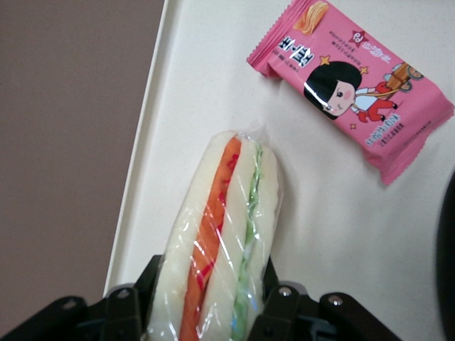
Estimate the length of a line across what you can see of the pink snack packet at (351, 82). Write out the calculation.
Actual size: about 11.6 cm
Edge pixels: (279, 18), (423, 145)
Size in the image = sqrt((423 - 279)^2 + (145 - 18)^2) = 192 px
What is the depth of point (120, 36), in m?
0.242
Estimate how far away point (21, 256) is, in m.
0.292
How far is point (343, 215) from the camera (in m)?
0.193
